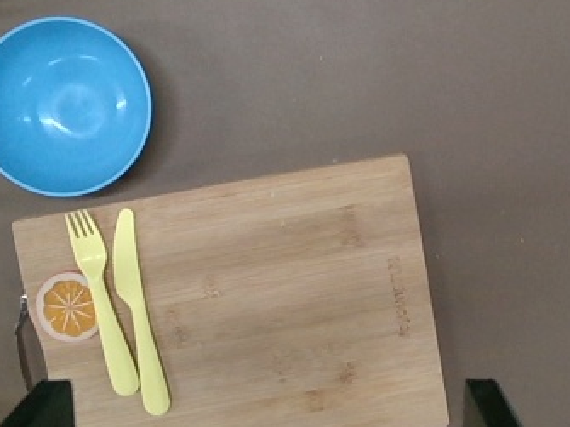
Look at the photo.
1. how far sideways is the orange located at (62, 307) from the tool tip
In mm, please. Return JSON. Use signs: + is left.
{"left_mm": 194}
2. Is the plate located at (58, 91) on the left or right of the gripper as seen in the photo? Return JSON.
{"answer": "left"}
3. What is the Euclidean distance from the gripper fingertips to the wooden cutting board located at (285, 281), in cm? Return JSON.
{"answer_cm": 38.5}
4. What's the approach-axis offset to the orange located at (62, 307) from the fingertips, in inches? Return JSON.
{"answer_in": 14.3}
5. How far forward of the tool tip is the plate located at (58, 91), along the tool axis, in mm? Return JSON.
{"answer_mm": 372}
